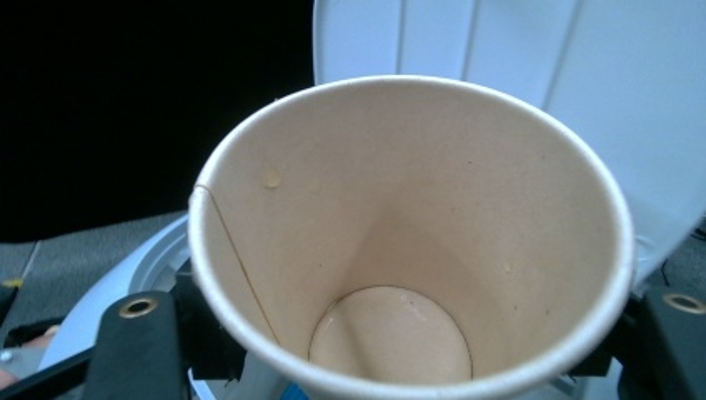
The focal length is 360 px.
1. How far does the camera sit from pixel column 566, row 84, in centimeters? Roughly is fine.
11
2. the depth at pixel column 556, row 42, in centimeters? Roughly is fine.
11
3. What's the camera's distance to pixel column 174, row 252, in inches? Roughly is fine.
7
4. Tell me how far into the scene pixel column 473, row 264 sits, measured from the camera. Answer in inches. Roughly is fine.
5
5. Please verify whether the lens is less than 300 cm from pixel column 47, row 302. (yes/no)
Yes
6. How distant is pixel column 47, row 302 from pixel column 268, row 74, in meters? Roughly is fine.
1.12
